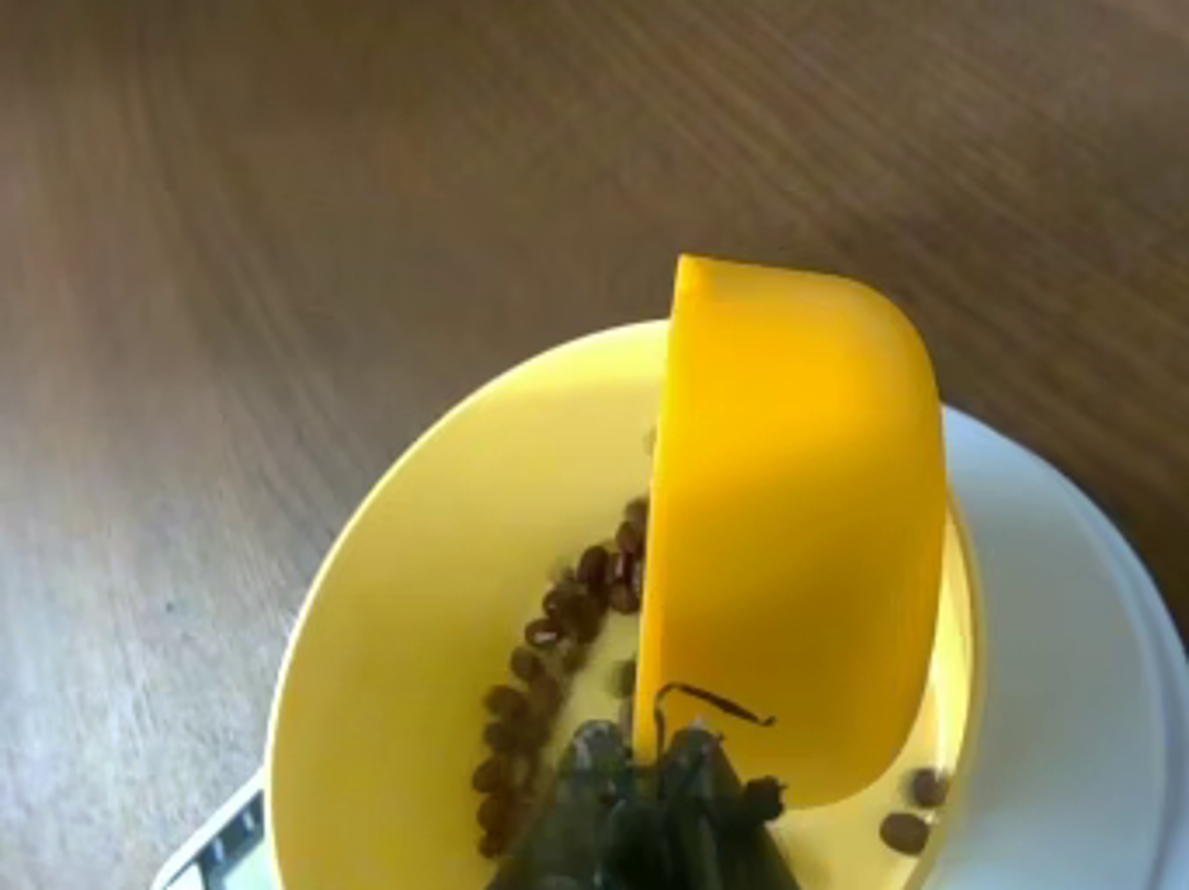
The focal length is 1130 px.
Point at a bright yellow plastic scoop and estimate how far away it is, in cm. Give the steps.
Position in the image: (794, 540)
Opposite edges: (652, 523), (939, 548)
Span in pixels = √((939 - 652)² + (548 - 523)²) = 288 px
Physical span ≈ 2.9 cm
Distance from the camera = focal length × physical span / span in pixels = 1130 × 2.9 / 288 = 11.4 cm
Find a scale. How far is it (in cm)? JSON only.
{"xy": [1065, 888], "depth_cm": 16.9}
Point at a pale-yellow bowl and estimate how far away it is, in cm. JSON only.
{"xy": [502, 495], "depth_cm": 21.6}
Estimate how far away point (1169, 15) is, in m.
0.30
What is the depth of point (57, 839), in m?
0.31
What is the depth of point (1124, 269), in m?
0.26
